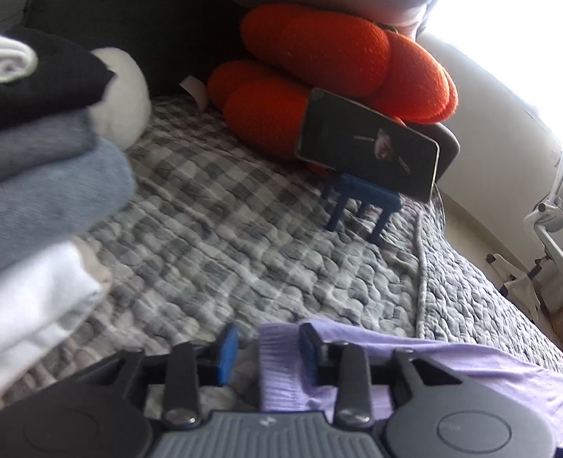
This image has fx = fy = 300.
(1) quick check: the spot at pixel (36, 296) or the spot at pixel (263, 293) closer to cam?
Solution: The spot at pixel (36, 296)
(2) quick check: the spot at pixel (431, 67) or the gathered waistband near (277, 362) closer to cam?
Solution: The gathered waistband near (277, 362)
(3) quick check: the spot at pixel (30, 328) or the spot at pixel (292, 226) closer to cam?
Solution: The spot at pixel (30, 328)
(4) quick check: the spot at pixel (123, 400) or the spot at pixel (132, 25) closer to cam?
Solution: The spot at pixel (123, 400)
